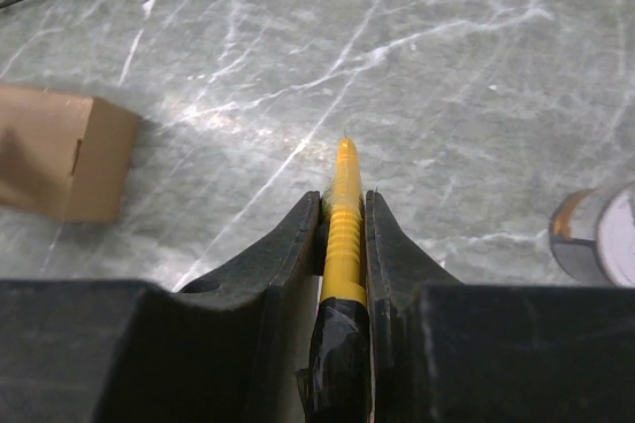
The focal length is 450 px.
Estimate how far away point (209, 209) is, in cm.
39.8
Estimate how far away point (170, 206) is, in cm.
40.4
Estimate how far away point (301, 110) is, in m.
0.40
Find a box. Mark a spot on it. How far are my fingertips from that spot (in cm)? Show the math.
Where the fingertips would meet: pixel (342, 203), depth: about 14.9 cm
Box: pixel (56, 148), depth: about 35.9 cm
Ahead = object depth - fingertip depth = 35.9 - 14.9 = 21.0 cm
Right of the fingertips: about -23.6 cm
Down from the fingertips: about -1.7 cm
Distance = sqrt(ahead^2 + right^2 + down^2) = sqrt(21.0^2 + (-23.6)^2 + (-1.7)^2) = 31.6 cm
